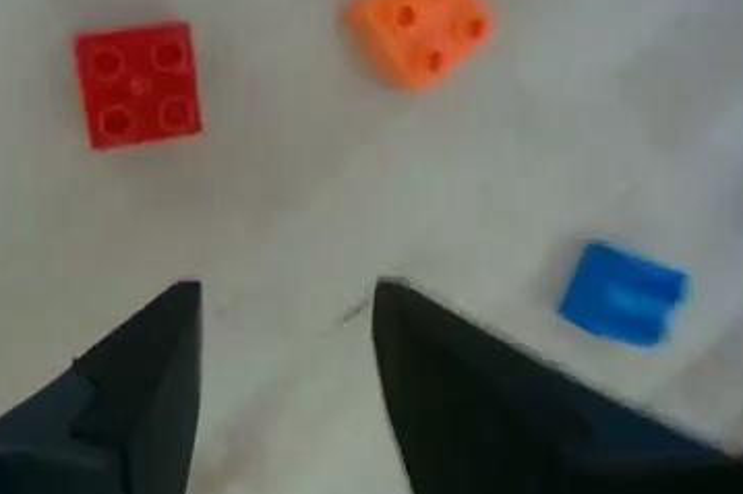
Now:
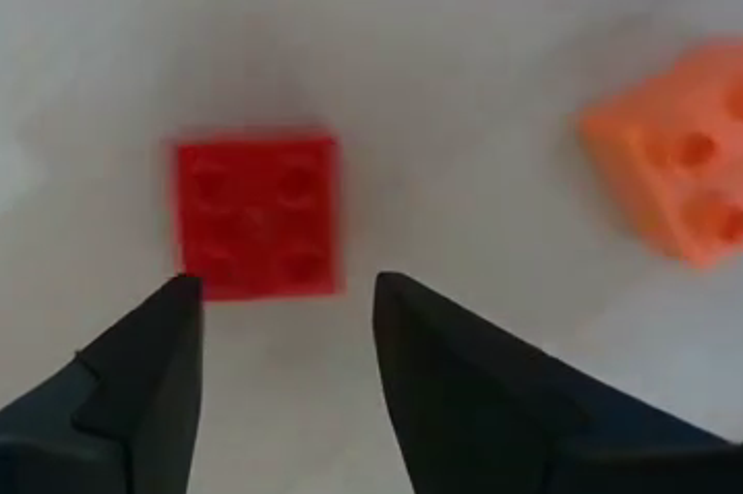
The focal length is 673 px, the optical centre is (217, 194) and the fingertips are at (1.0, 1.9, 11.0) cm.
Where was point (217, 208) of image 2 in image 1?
[111, 78]
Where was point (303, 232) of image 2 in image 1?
[175, 89]
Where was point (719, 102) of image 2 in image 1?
out of view
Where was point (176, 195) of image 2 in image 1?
[79, 72]
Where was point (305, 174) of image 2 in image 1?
[173, 47]
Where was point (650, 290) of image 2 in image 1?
[388, 114]
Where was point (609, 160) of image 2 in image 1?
[358, 28]
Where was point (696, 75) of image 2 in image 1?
out of view
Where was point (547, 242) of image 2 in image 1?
[328, 87]
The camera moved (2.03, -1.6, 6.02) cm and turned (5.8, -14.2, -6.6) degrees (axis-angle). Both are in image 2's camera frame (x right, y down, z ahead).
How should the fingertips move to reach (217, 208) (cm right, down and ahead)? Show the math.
Same point in image 1: (111, 78)
Lens distortion: small
Corrected for the turn = (111, 78) rotated by (-5.8, 14.2, 6.6) degrees = (289, 146)
Shift in x = 289 - 217 = 72 px
Pixels from centre = 289 - 217 = 72 px
Depth = (focal length × move right - pixels from centre × move ahead) / shift = (673 × 2.03 - 72 × 6.02) / 72 = (1366.19 - 433.44) / 72 = 932.75 / 72 = 13.0 cm
Right of the camera = (x - centre x) × depth / focal length = (217 - 217) × 13.0 / 673 = 0.0 cm
Down from the camera = (y - centre y) × depth / focal length = (208 - 194) × 13.0 / 673 = 0.3 cm
Offset = (right, down, depth) - fingertips = (0.0, 0.3, 13.0) - (1.0, 1.9, 11.0) = (-1.0, -1.6, 2.0) cm
Between the fingers? no
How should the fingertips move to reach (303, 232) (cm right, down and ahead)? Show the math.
Same point in image 1: (175, 89)
Lens distortion: small
Corrected for the turn = (175, 89) rotated by (-5.8, 14.2, 6.6) degrees = (351, 162)
Shift in y = 162 - 232 = -70 px
Pixels from centre = 162 - 194 = -32 px
Depth = (focal length × move down - pixels from centre × move ahead) / shift = (673 × (-1.6) - (-32) × 6.02) / (-70) = (-1076.8 - (-192.64)) / (-70) = -884.16 / (-70) = 12.6 cm
Right of the camera = (x - centre x) × depth / focal length = (303 - 217) × 12.6 / 673 = 1.6 cm
Down from the camera = (y - centre y) × depth / focal length = (232 - 194) × 12.6 / 673 = 0.7 cm
Offset = (right, down, depth) - fingertips = (1.6, 0.7, 12.6) - (1.0, 1.9, 11.0) = (0.6, -1.2, 1.6) cm
Between the fingers? no
